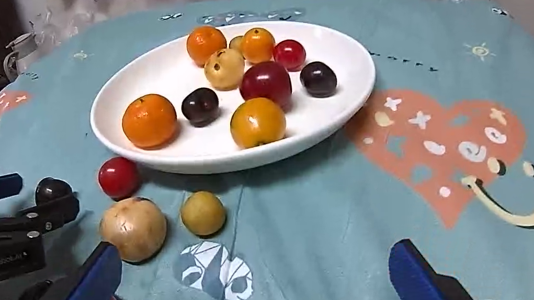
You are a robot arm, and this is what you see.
Q: Viewing this photo on a small screen that starts at the top and scrolls down, which of the small yellow-green fruit at (201, 212) or the smooth orange fruit at (149, 120) comes into view last?
A: the small yellow-green fruit
Q: Sweeping a sheet leftward across the whole view, which ends up covered last: the red tomato at (117, 175) or the small yellow-green fruit at (201, 212)?
A: the red tomato
Q: To switch this shot from landscape to portrait, suppose you rotate it a quarter turn to the right, clockwise. Would the small yellow-green fruit at (201, 212) then sit above or below the red tomato at (117, 175)?
A: below
Q: If someone viewed this photo upside down, would the smooth orange fruit at (149, 120) look lower than the small yellow-green fruit at (201, 212) to them?
A: yes
Q: If the smooth orange fruit at (149, 120) is the target, which direction of camera turn would worsen the aim, left or right?
A: right
